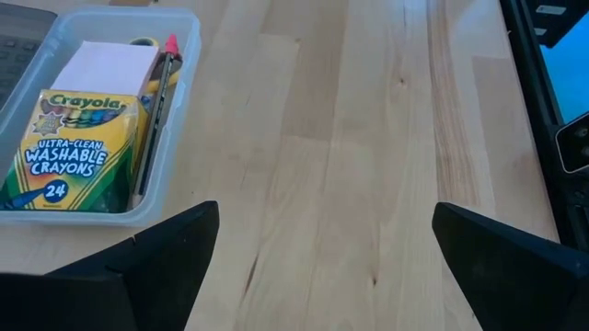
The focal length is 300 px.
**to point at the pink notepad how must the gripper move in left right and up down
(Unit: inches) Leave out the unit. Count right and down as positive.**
(-7.4, -2.0)

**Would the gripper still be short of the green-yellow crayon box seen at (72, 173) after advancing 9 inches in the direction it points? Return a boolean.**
False

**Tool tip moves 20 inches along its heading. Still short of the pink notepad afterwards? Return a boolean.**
False

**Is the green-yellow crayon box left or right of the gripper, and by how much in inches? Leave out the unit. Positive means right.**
-6.7

